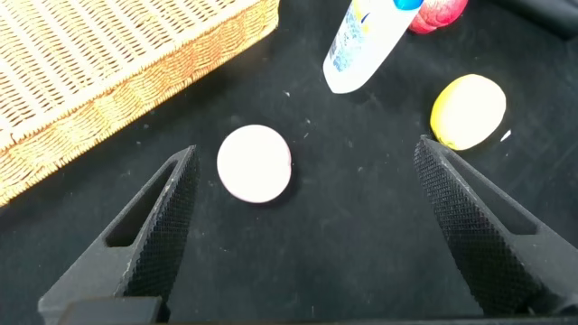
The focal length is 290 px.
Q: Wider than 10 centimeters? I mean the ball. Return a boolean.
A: false
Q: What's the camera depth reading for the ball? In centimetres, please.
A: The depth is 25.0 centimeters.
